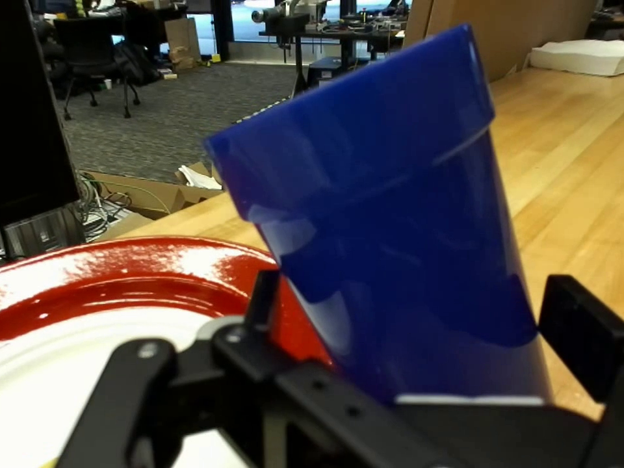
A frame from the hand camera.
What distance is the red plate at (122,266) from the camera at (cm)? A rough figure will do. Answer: 29 cm
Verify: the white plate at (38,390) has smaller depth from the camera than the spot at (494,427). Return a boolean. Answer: false
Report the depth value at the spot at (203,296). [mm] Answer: 271 mm
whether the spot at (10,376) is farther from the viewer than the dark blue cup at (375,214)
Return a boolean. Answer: true
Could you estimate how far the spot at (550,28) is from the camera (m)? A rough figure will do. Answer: 1.05 m
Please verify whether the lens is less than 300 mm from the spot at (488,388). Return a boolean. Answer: true
